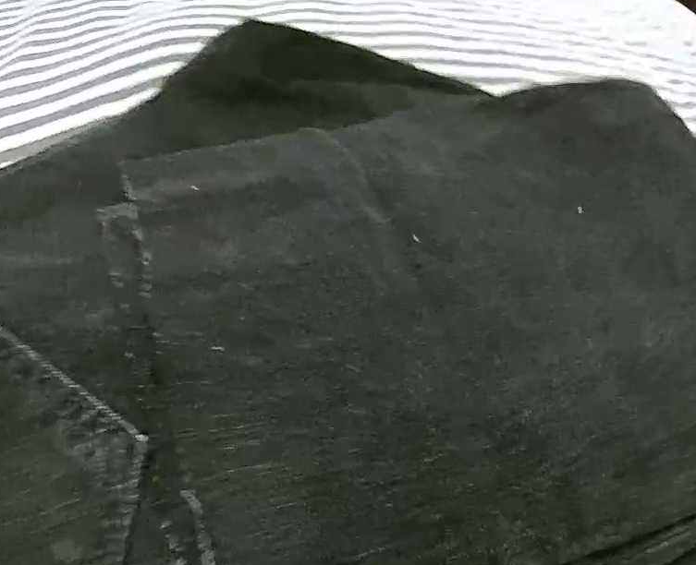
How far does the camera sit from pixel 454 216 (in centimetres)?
19.1

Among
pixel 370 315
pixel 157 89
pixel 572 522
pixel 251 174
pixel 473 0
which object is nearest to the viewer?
pixel 572 522

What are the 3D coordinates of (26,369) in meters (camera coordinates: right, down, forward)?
(-0.087, 0.018, 0.134)

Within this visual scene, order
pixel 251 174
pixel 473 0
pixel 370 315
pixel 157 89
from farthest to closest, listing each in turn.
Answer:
pixel 473 0 > pixel 157 89 > pixel 251 174 > pixel 370 315

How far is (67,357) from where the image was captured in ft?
0.453

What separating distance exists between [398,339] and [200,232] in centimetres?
6.9

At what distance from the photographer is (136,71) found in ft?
0.827

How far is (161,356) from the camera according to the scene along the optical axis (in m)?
0.142

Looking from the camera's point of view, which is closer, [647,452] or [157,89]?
[647,452]

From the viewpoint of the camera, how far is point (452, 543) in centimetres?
12.2

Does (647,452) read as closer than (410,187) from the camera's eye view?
Yes

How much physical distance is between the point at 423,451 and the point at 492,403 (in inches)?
1.00

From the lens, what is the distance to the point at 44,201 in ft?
0.584

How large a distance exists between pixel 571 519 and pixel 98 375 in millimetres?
130

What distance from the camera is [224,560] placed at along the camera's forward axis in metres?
0.113

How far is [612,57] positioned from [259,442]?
0.382 meters

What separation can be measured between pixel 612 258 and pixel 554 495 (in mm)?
99

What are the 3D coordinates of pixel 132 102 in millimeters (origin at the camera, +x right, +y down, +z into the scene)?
(-95, -84, 232)

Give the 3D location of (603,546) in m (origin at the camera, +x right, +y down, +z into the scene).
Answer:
(0.068, 0.068, 0.127)

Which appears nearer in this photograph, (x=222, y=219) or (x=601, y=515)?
(x=601, y=515)

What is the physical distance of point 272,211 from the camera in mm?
179

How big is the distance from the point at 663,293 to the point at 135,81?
243mm

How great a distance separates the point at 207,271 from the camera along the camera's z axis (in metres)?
0.161
